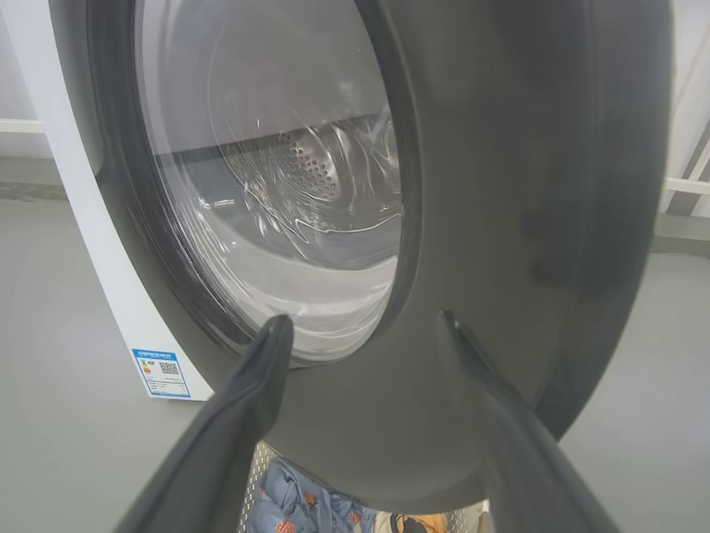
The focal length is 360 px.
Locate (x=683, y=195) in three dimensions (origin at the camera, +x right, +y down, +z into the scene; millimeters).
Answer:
(1223, -266, 1272)

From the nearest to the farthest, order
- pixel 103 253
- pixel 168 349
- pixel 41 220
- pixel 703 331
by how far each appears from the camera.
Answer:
pixel 103 253, pixel 168 349, pixel 703 331, pixel 41 220

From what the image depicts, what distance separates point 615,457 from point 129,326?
2.506ft

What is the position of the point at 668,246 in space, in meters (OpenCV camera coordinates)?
(1.058, -0.065, 1.165)

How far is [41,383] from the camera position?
0.643 m

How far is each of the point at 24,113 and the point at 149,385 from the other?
1011mm

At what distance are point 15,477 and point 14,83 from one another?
106.5 cm

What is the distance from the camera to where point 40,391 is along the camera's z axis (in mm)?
628

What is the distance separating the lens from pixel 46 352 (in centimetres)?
70.0

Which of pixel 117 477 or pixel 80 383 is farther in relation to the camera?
pixel 80 383

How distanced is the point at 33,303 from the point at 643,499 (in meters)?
1.188

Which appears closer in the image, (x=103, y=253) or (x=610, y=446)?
(x=103, y=253)

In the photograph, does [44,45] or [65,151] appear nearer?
[44,45]

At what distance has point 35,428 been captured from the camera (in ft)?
1.875

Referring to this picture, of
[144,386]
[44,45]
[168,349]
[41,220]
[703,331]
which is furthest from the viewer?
[41,220]

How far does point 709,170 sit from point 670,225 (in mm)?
220

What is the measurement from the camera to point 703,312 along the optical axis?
89.7 cm

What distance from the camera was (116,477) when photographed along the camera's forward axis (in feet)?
1.698

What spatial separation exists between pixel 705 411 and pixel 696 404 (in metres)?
0.017

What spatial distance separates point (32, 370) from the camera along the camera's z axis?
26.12 inches

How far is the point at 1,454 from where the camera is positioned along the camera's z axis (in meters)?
0.532

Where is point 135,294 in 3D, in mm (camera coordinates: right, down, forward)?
(-283, 36, 489)

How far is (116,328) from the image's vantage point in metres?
0.762
